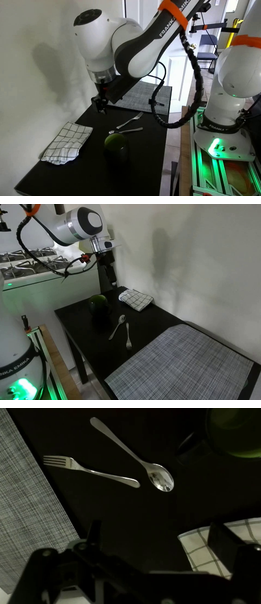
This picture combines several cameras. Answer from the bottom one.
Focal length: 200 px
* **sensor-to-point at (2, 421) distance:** 343 millimetres.
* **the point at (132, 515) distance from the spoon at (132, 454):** 123 millimetres.
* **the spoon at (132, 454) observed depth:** 333 millimetres.
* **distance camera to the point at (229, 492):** 338 millimetres.
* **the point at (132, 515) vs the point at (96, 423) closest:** The point at (96, 423).
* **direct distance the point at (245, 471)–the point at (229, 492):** 40 millimetres.
